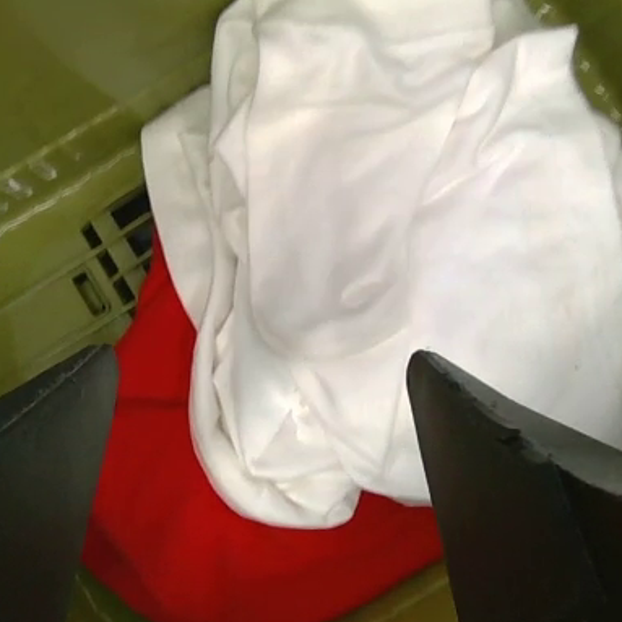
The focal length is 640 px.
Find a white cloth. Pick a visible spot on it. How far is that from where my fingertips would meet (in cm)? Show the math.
Where the fingertips would meet: at (262, 370), depth ≈ 14.9 cm
White cloth: at (392, 177), depth ≈ 23.8 cm
Forward = object depth - fingertip depth = 23.8 - 14.9 = 8.9 cm
Right of the fingertips ≈ 4.8 cm
Down from the fingertips ≈ -6.1 cm
Distance = √(forward² + right² + down²) = √(8.9² + 4.8² + (-6.1)²) = 11.8 cm
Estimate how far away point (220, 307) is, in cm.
27.2
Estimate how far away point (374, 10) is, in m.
0.23
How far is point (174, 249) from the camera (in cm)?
28.3
